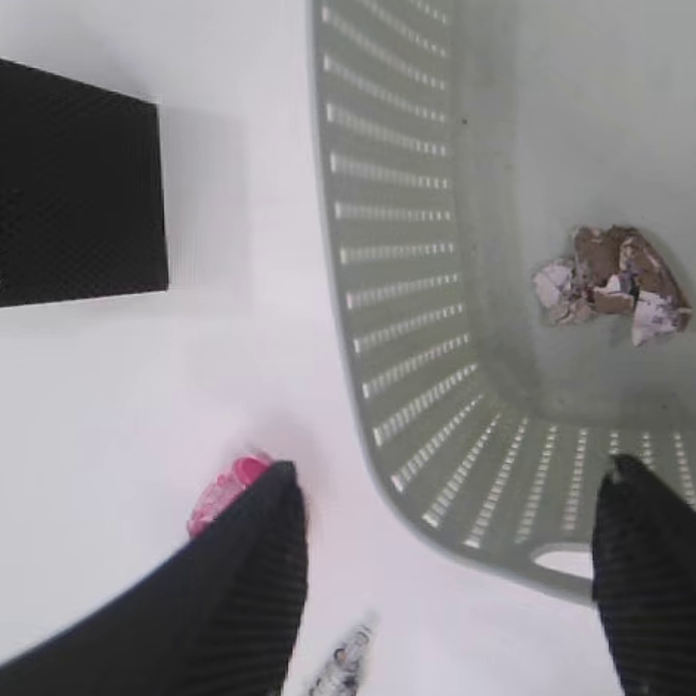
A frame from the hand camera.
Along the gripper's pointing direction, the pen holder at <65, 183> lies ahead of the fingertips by 14 centimeters.
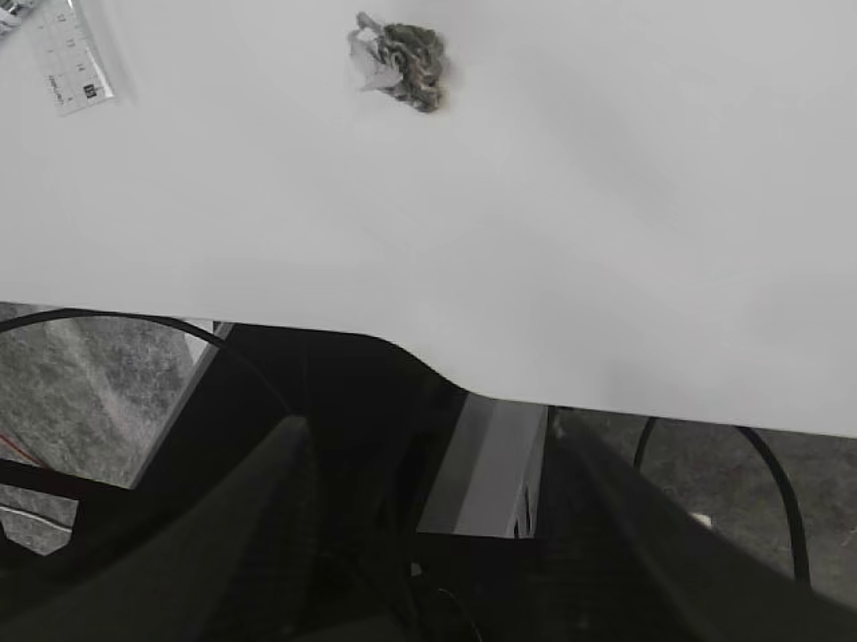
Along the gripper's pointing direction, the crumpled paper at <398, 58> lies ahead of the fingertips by 15 centimeters.
